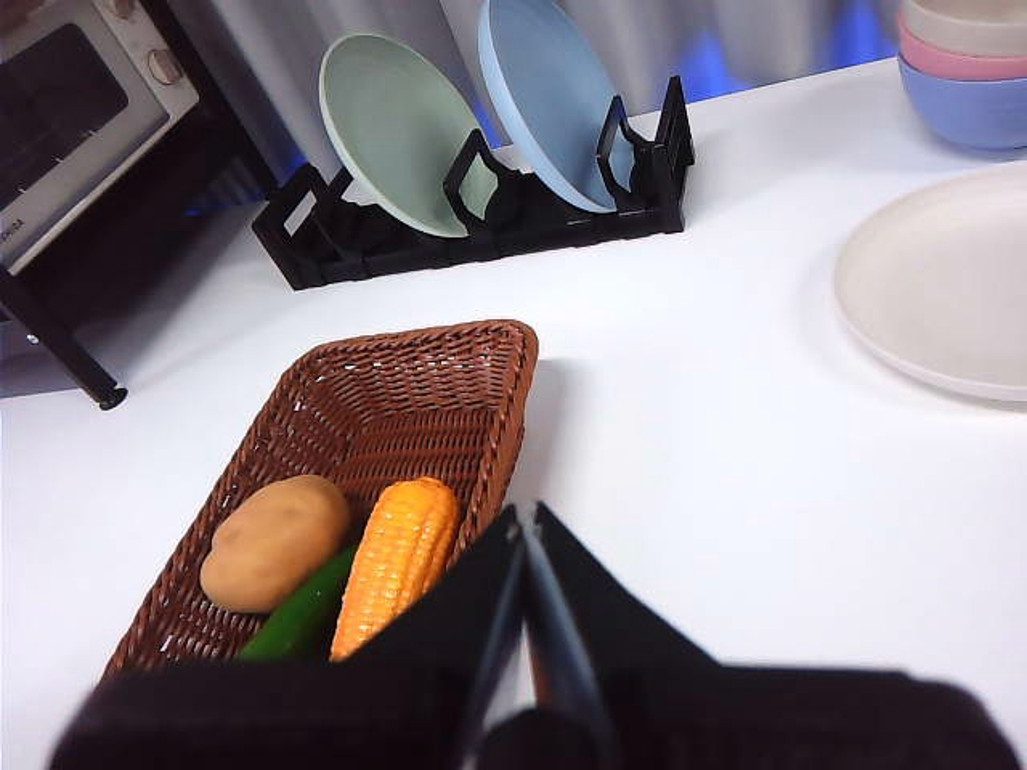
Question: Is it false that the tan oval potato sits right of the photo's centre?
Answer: yes

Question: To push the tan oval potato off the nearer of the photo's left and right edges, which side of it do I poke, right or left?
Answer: right

